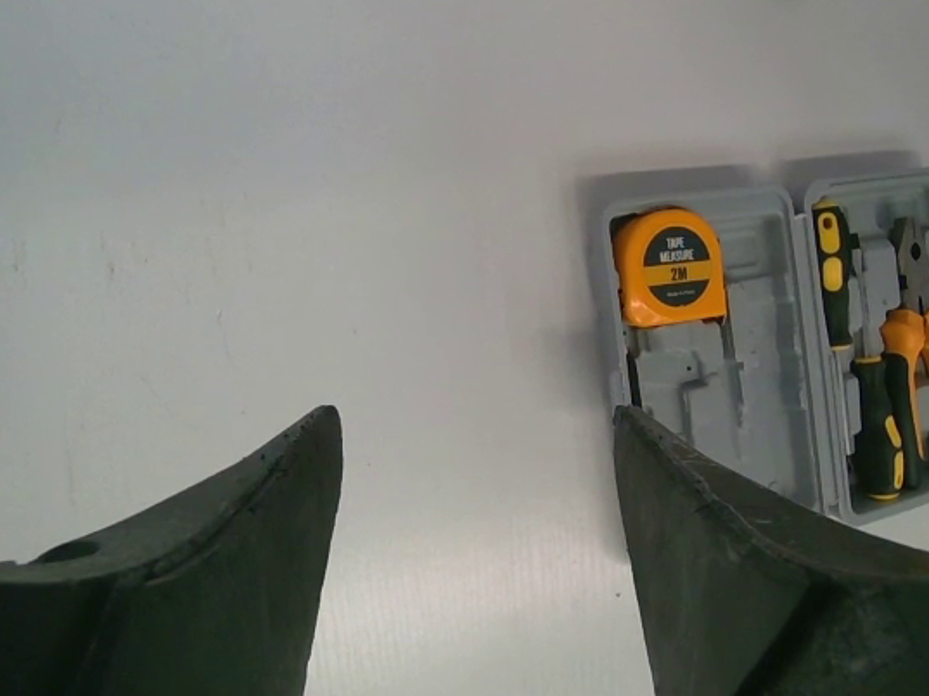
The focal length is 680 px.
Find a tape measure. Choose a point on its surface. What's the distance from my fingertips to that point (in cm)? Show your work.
Where the fingertips would meet: pixel (475, 423), depth ≈ 14.9 cm
Tape measure: pixel (666, 250), depth ≈ 33.9 cm
Forward = object depth - fingertip depth = 33.9 - 14.9 = 19.0 cm
Right of the fingertips ≈ 9.3 cm
Down from the fingertips ≈ -6.3 cm
Straight-line distance = √(forward² + right² + down²) = √(19.0² + 9.3² + (-6.3)²) = 22.1 cm
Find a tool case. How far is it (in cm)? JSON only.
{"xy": [755, 388], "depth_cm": 37.4}
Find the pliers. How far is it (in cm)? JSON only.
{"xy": [917, 329], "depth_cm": 39.9}
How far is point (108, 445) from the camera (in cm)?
28.2
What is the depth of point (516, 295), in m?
0.342
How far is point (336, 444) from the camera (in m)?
0.143
